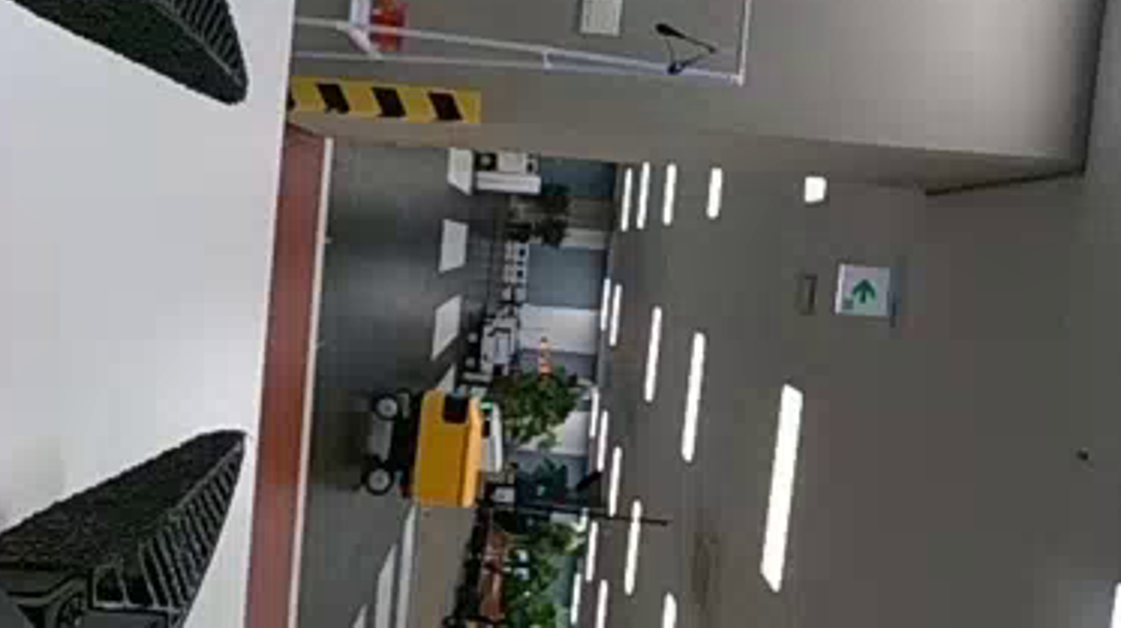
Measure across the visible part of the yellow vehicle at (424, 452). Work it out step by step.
Actual size ~ 72.9 cm
Endpoints: (419, 503), (432, 393)
Apparent size = sqrt((432 - 419)**2 + (503 - 393)**2) = 111 px
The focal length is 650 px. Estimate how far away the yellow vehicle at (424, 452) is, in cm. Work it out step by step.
Depth = focal length * actual size / apparent size = 650 * 72.9 / 111 = 426.9 cm
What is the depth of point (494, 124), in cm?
217.6
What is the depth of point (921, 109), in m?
2.016
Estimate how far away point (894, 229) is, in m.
3.078
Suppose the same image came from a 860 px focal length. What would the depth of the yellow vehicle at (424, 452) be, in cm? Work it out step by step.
Depth = focal length * actual size / apparent size = 860 * 72.9 / 111 = 564.8 cm
